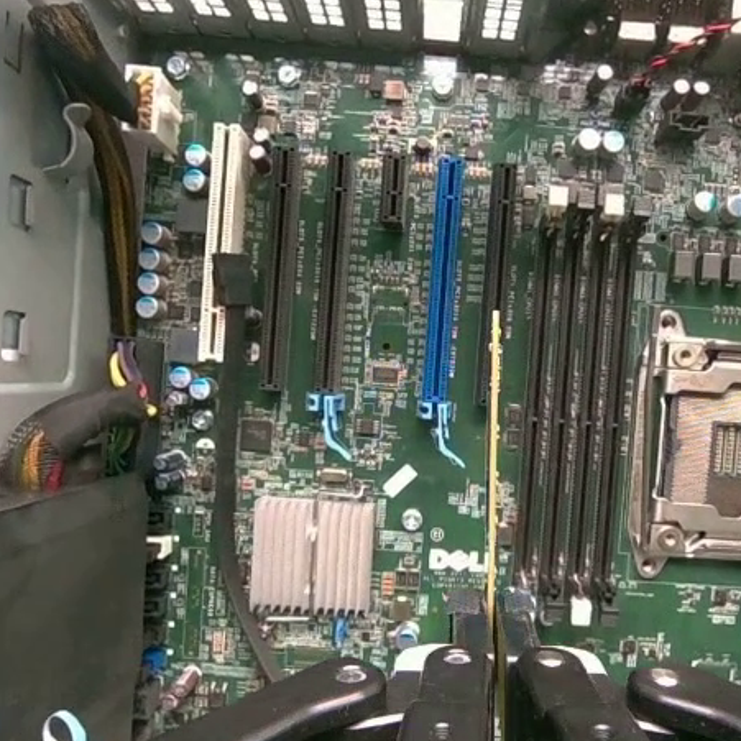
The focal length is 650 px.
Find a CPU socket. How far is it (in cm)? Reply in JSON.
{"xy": [731, 414], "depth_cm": 24.6}
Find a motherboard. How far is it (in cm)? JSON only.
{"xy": [717, 497], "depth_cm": 24.6}
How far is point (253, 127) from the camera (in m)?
0.24
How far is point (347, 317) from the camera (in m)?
0.25
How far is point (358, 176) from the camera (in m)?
0.24
